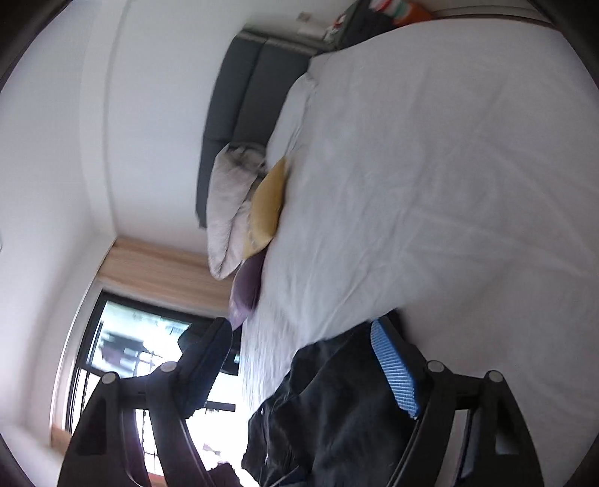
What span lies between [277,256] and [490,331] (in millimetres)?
758

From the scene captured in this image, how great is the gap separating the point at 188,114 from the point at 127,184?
1068mm

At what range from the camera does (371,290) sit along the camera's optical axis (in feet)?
0.74

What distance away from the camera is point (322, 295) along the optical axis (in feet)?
1.14

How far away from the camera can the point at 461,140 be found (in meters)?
0.13

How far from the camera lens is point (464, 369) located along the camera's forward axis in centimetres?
10.0

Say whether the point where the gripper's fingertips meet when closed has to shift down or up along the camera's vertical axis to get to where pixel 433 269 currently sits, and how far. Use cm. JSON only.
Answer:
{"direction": "up", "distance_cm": 3.2}

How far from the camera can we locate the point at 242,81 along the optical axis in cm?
132.5

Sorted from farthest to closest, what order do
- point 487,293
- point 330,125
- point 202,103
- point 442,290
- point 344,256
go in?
point 202,103 > point 330,125 > point 344,256 > point 442,290 > point 487,293

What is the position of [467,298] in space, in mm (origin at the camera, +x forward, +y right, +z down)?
(114, 105, 22)

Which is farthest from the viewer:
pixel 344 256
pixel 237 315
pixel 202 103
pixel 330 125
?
pixel 202 103

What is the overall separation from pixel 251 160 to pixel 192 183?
2.688 feet

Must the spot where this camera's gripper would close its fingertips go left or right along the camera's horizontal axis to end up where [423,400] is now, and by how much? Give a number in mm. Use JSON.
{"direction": "right", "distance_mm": 40}

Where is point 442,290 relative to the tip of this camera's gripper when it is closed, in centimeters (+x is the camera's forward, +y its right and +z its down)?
(0.7, 9.9, -1.7)

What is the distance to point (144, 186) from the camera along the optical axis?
1.95 metres

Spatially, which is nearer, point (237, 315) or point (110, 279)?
point (237, 315)

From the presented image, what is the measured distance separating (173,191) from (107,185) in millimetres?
909

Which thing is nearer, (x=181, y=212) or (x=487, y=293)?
(x=487, y=293)

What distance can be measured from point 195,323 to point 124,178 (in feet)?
5.94

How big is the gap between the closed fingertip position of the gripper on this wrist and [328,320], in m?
0.18

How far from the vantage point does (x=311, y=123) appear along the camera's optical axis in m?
0.83

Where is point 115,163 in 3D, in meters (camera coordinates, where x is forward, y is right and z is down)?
(1.688, -1.934, -1.046)

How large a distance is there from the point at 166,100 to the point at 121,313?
2511mm

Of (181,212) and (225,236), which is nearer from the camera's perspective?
(225,236)

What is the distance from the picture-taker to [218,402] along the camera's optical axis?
183.7 centimetres

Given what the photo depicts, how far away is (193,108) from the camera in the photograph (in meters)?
1.50

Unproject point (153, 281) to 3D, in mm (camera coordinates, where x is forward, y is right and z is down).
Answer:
(2243, -1640, 207)
